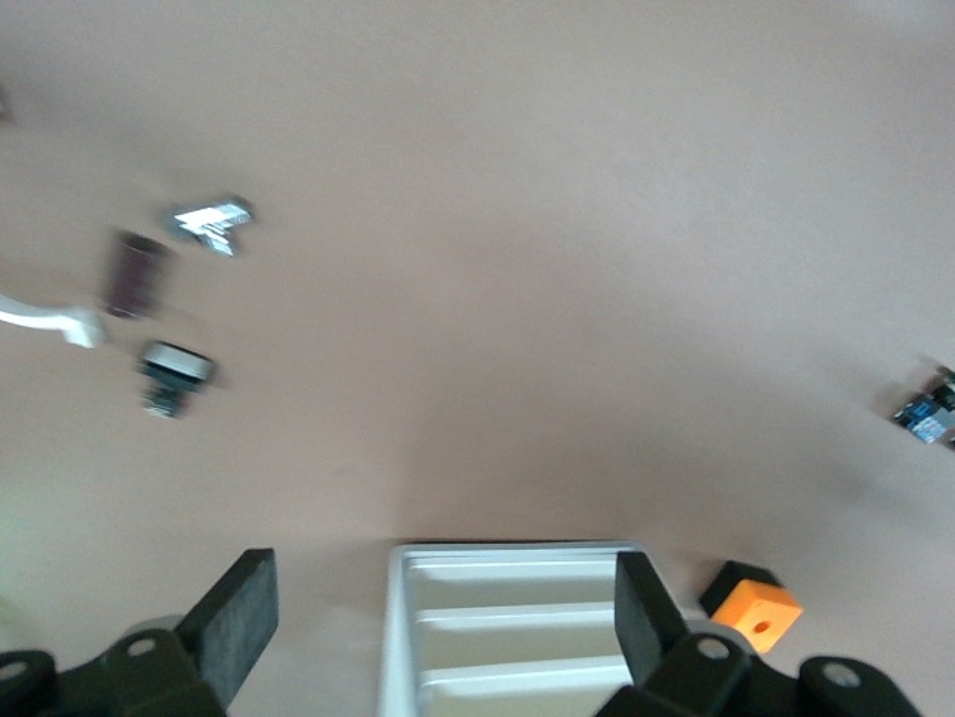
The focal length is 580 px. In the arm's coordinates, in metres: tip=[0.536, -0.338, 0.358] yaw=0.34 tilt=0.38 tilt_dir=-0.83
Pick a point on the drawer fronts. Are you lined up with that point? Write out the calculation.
Drawer fronts: at (515, 628)
Going straight down, the gripper lands at: (402, 262)
Gap right in the image ≈ 0.080 m
Gap up in the image ≈ -0.349 m
Image right, in the arm's axes = (cos(yaw), sin(yaw)) = (cos(0.34), sin(0.34)) = (0.943, 0.333)
Image up, in the arm's axes = (-sin(yaw), cos(yaw)) = (-0.333, 0.943)
Move = gap right · image right + gap up · image up = 0.080 · (0.943, 0.333) + (-0.349) · (-0.333, 0.943) = (0.192, -0.302) m
Goal = tip + move = (0.536, -0.338) + (0.192, -0.302) = (0.728, -0.640) m
Distance to move = √(0.192² + (-0.302)²) = 0.358 m
Lined up (within 0.02 m)? 0.358 ≥ 0.02, so no
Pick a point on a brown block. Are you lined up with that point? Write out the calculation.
Brown block: at (135, 274)
Going straight down, the gripper lands at: (402, 262)
Gap right in the image ≈ -0.204 m
Gap up in the image ≈ 0.008 m (measured in the arm's xy plane; from this camera angle, the point appears below the landing spot)
Image right, in the arm's axes = (cos(yaw), sin(yaw)) = (cos(0.34), sin(0.34)) = (0.943, 0.333)
Image up, in the arm's axes = (-sin(yaw), cos(yaw)) = (-0.333, 0.943)
Move = gap right · image right + gap up · image up = -0.204 · (0.943, 0.333) + 0.008 · (-0.333, 0.943) = (-0.195, -0.060) m
Goal = tip + move = (0.536, -0.338) + (-0.195, -0.060) = (0.341, -0.398) m
Distance to move = √((-0.195)² + (-0.060)²) = 0.204 m
Lined up (within 0.02 m)? 0.204 ≥ 0.02, so no
